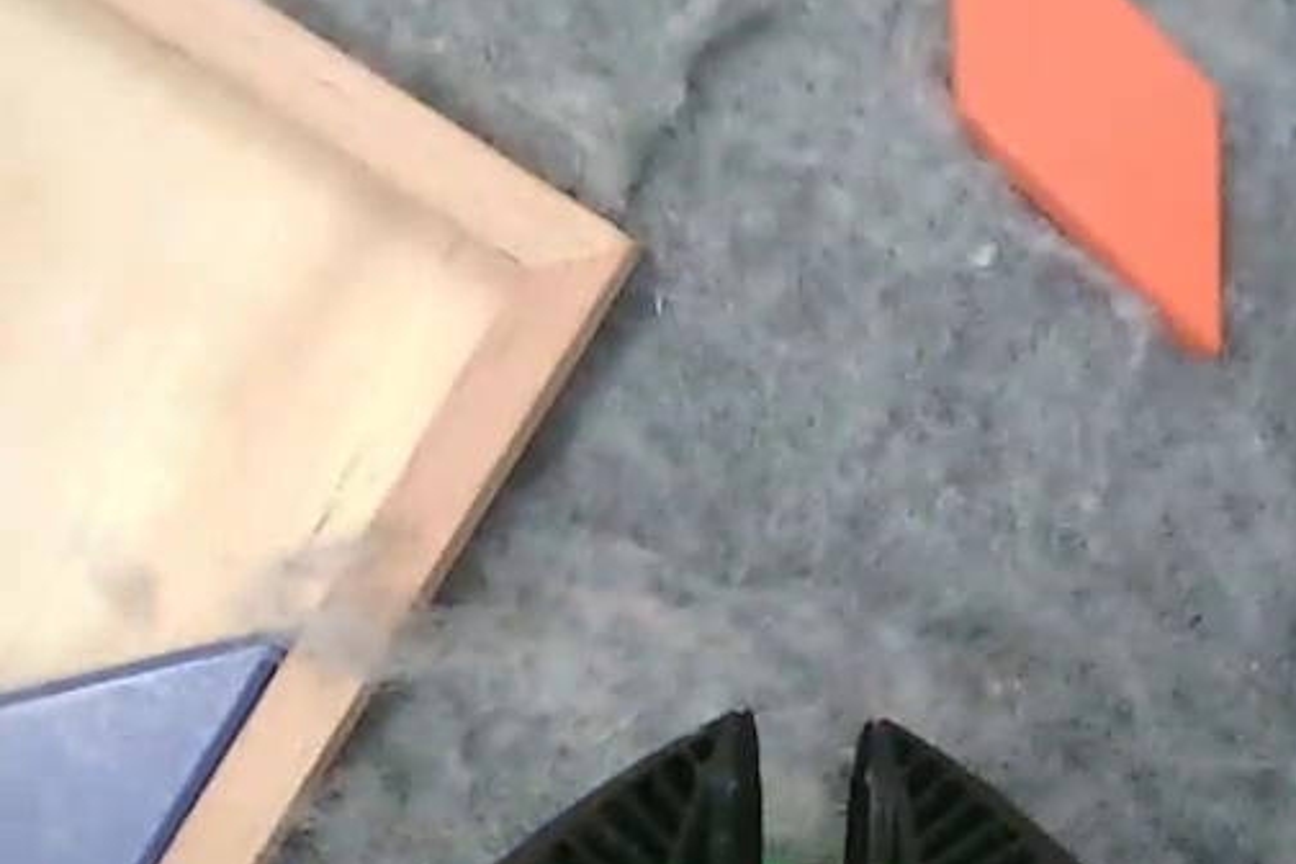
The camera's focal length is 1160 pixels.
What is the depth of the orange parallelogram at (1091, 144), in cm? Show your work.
Physical span ≈ 2.7 cm
Opposite edges: (1035, 199), (1183, 57)
Span in the image = √((1183 - 1035)² + (199 - 57)²) = 205 px
Depth = focal length × physical span / span in the image = 1160 × 2.7 / 205 = 15.3 cm
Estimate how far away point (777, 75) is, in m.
0.157
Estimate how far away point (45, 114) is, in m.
0.145
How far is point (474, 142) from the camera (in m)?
0.150
